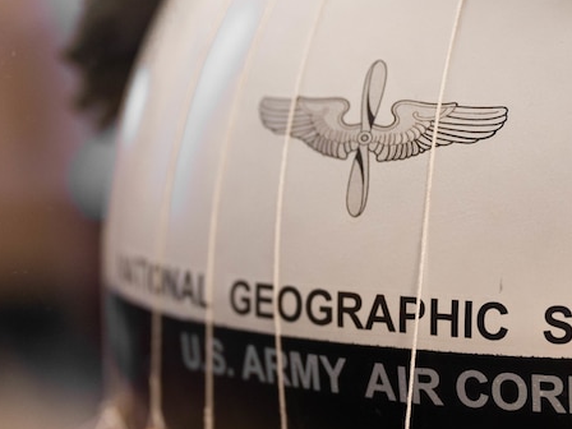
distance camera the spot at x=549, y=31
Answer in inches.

Close to 18.5 inches.

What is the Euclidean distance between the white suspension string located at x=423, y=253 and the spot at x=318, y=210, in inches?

Just about 1.4 inches.

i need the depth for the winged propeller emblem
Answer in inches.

19.0 inches or so.

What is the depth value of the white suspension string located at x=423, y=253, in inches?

I'd estimate 18.6 inches.

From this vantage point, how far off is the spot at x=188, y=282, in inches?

The depth is 20.8 inches.

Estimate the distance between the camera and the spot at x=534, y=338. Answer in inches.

That's 18.2 inches.

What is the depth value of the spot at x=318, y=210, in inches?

Maybe 19.3 inches.

